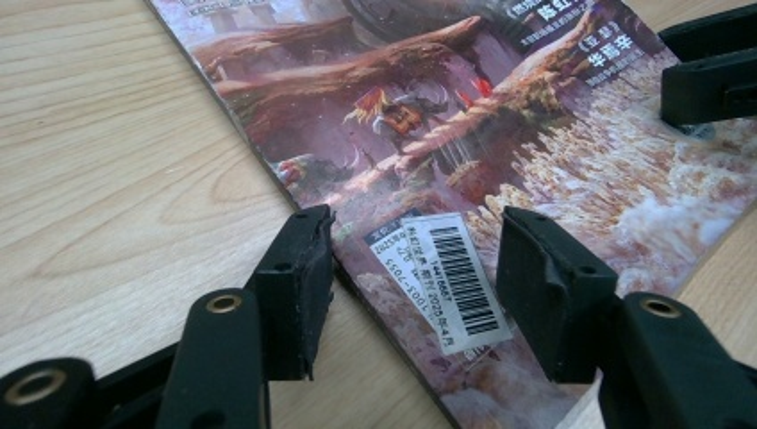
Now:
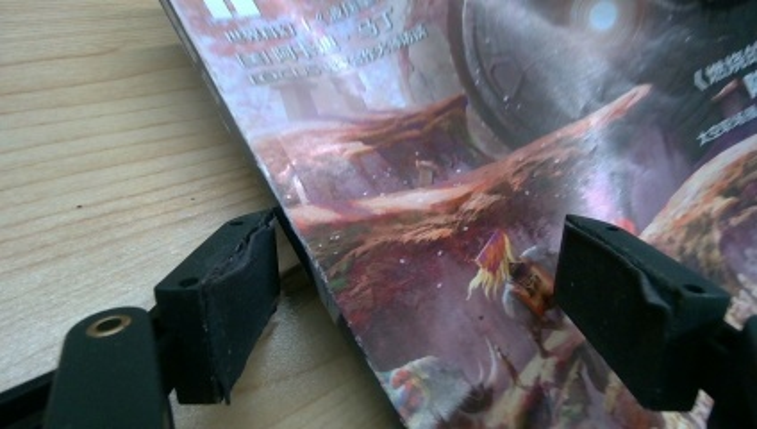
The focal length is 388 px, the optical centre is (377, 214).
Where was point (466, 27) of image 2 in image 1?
out of view
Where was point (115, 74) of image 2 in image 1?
out of view
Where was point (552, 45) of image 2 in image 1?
out of view
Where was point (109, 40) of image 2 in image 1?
out of view
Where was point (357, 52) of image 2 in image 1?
out of view
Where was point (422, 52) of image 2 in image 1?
out of view
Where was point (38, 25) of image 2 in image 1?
out of view
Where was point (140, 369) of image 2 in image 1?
on the gripper
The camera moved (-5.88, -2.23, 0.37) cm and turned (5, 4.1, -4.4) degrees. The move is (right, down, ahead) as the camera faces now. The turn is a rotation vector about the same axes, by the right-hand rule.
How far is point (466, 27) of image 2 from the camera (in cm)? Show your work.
Same point in image 1: out of view, so can't triangulate
Estimated depth ≈ 13.1 cm
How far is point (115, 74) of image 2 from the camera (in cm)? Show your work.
Same point in image 1: out of view, so can't triangulate
Estimated depth ≈ 13.3 cm
